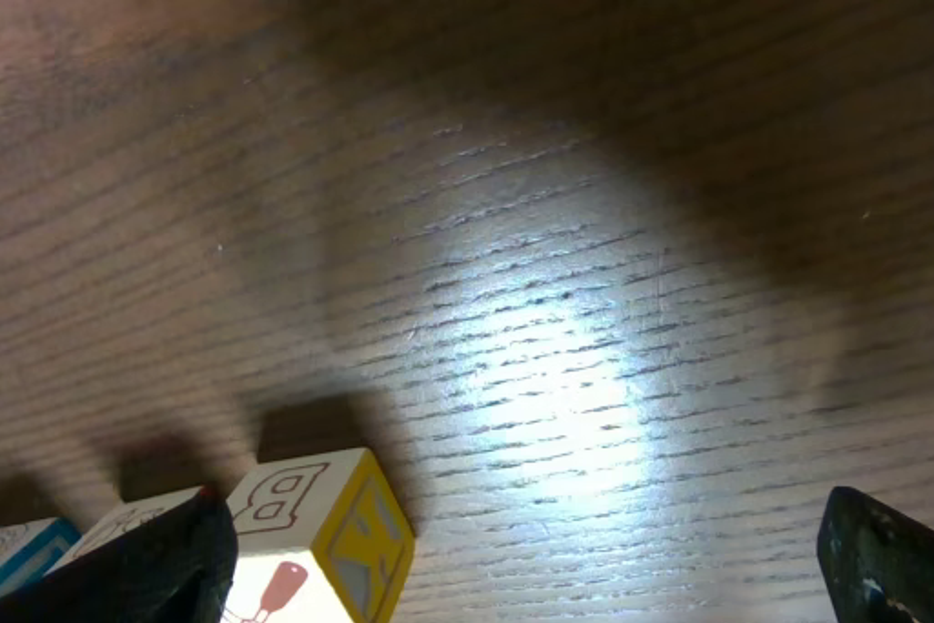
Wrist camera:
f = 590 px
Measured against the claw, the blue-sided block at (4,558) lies left.
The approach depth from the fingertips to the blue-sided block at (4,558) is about 1.4 inches.
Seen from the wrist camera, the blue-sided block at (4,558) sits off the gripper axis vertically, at 1.6 inches down.
